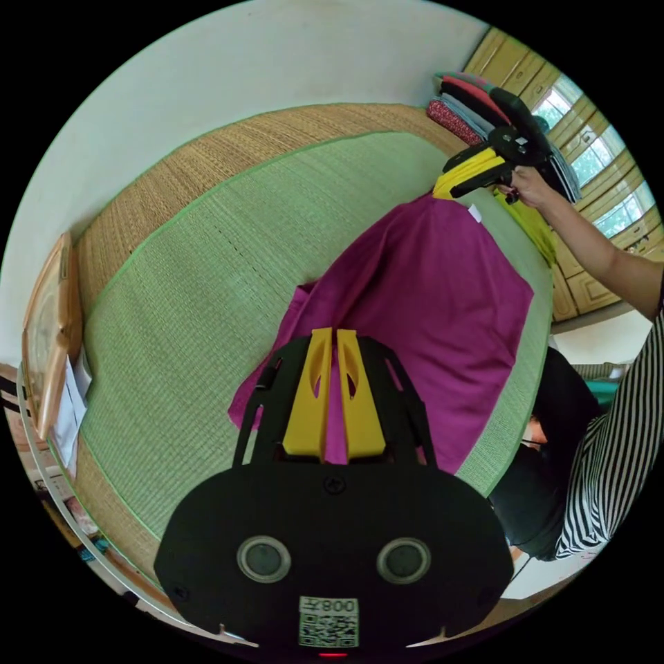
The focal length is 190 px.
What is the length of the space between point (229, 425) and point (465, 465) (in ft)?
1.147

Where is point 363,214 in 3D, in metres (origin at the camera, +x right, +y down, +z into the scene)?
(0.048, -0.207, 0.284)

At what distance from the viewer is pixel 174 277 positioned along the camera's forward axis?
8.32 inches

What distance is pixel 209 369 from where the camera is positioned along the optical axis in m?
0.205

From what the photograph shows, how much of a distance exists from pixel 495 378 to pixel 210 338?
429mm

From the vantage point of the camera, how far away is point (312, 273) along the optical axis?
0.812 ft

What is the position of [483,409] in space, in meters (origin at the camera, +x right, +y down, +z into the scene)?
(0.242, 0.114, 0.248)

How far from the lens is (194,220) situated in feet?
0.751

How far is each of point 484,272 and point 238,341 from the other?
0.426 meters

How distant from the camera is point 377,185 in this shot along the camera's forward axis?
308 mm

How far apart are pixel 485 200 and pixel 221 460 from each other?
872mm

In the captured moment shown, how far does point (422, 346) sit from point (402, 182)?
357mm

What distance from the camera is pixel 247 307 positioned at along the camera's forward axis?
22.6 cm

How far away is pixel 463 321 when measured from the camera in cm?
26.5

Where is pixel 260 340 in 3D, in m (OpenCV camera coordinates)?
(-0.089, 0.002, 0.222)

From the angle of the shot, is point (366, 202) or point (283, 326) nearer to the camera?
point (283, 326)

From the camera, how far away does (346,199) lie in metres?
0.284

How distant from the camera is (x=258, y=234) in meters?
0.244
